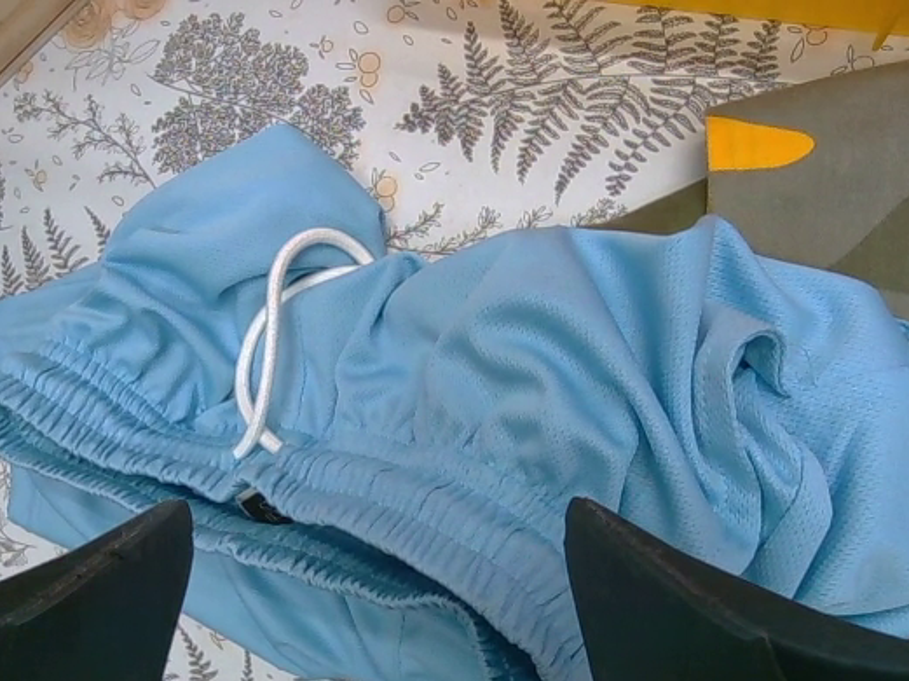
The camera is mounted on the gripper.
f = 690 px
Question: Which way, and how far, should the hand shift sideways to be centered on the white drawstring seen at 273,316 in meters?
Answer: 0.044 m left.

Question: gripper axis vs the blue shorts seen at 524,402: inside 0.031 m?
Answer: No.

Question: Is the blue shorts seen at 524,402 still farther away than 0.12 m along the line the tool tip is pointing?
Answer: No.

